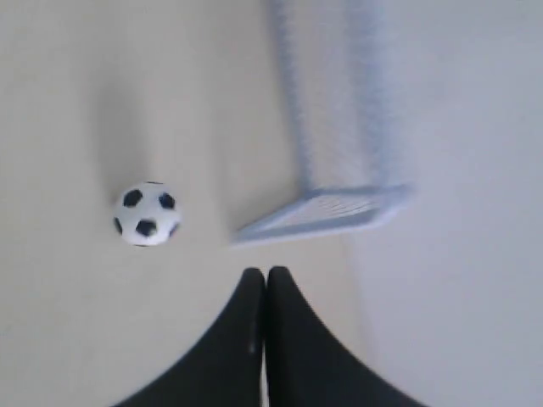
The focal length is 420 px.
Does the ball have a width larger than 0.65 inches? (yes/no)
yes
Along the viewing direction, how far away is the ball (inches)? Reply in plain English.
The ball lies at roughly 9.6 inches from the camera.
